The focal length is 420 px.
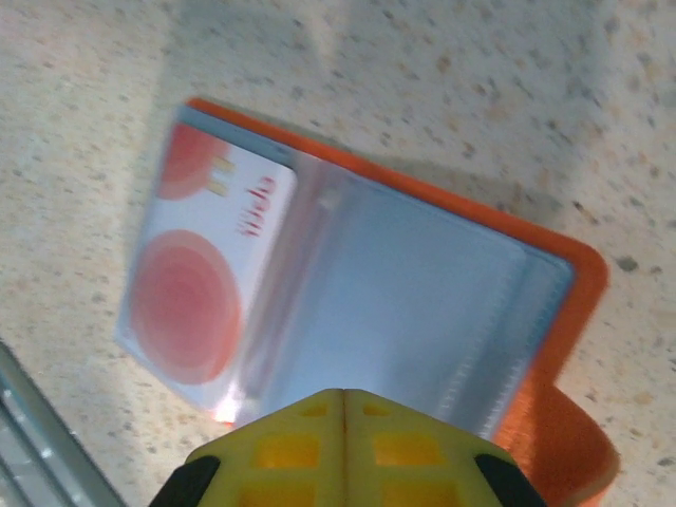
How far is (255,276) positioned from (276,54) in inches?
2.90

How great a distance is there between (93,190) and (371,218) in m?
0.139

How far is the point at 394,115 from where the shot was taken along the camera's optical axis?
0.118 m

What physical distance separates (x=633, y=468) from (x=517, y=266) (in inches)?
2.13

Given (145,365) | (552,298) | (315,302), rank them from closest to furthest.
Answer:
(552,298) < (315,302) < (145,365)

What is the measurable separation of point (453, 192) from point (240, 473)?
0.084 meters

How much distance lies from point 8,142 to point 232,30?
154 mm

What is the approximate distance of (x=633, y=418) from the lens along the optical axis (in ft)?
0.310

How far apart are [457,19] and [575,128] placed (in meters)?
0.042

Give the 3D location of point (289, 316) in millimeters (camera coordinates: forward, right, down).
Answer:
(127, -15, 18)

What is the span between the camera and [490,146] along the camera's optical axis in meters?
0.107

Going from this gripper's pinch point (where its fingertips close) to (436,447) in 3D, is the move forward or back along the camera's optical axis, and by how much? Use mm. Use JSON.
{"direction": "back", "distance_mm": 26}

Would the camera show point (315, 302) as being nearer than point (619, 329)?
No

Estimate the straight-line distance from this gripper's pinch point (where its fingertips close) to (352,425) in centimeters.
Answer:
2.1

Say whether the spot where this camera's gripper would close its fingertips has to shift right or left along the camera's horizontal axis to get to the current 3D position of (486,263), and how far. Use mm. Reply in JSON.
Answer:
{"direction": "right", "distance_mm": 34}

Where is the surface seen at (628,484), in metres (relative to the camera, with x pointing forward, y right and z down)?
(0.096, 0.068, 0.053)

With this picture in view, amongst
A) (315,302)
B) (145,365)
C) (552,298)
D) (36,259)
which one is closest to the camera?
(552,298)

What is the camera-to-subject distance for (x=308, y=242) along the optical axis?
12.3 cm

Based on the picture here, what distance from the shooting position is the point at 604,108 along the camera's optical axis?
9.5cm

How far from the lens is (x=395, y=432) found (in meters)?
0.071

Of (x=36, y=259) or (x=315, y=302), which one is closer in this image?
(x=315, y=302)

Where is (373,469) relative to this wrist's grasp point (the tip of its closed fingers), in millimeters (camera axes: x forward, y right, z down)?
(-33, 4, -4)

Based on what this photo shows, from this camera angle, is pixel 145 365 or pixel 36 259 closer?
pixel 145 365

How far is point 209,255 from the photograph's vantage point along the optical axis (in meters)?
0.138

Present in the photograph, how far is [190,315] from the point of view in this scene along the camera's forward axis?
14.2cm

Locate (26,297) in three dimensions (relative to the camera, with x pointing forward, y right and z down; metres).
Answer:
(0.212, -0.162, 0.021)

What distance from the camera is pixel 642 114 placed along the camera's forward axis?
0.092 m
